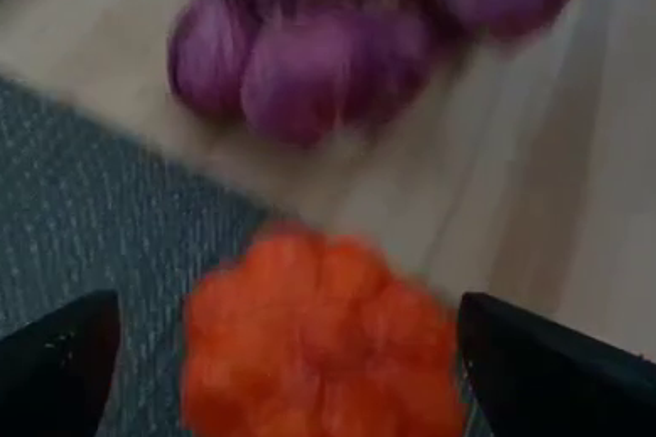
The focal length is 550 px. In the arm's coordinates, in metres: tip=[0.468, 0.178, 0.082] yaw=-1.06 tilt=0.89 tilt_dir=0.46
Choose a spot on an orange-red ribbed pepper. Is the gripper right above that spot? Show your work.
Orange-red ribbed pepper: pixel (317, 373)
Going straight down, the gripper lands at: (285, 361)
Error right in the image ≈ 0.008 m
Error up in the image ≈ -0.002 m
Image right, in the arm's axes = (cos(yaw), sin(yaw)) = (cos(-1.06), sin(-1.06)) = (0.489, -0.872)
Image up, in the arm's axes = (-sin(yaw), cos(yaw)) = (0.872, 0.489)
Move = error right × image right + error up × image up = 0.008 × (0.489, -0.872) + (-0.002) × (0.872, 0.489) = (0.002, -0.008) m
New position = tip + move = (0.468, 0.178) + (0.002, -0.008) = (0.470, 0.170) m
Length of the move = √(0.002² + (-0.008)²) = 0.008 m
Lined up (within 0.02 m)? 0.008 < 0.02, so yes
